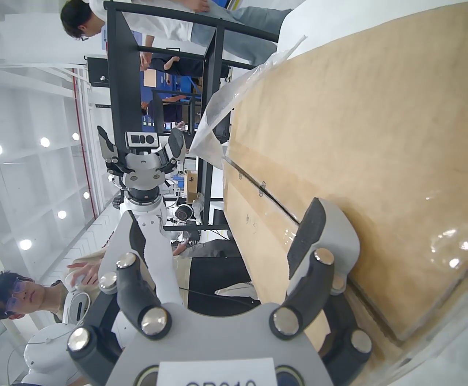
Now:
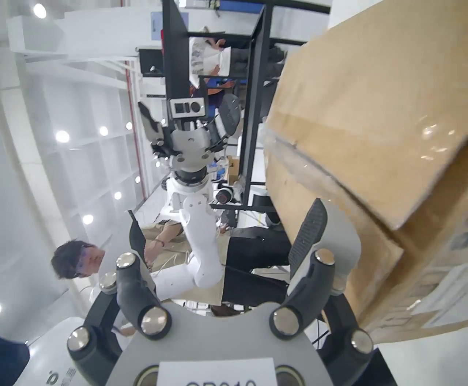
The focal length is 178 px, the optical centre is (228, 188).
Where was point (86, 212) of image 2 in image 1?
[23, 236]
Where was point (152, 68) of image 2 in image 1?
[102, 77]
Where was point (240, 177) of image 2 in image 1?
[199, 196]
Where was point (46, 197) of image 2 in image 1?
out of view
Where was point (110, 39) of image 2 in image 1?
[56, 44]
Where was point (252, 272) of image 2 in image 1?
[215, 293]
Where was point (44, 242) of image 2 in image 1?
out of view
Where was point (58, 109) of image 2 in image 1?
out of view
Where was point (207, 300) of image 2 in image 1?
hidden
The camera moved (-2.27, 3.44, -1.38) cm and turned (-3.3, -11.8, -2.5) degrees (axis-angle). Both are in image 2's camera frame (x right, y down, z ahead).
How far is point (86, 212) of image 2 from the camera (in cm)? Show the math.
In image 1: (23, 236)
Lens distortion: too large to triangulate
Estimated depth ≈ 411.9 cm
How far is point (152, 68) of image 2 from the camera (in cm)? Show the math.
In image 1: (102, 77)
Lens distortion: too large to triangulate
Estimated depth ≈ 319.9 cm
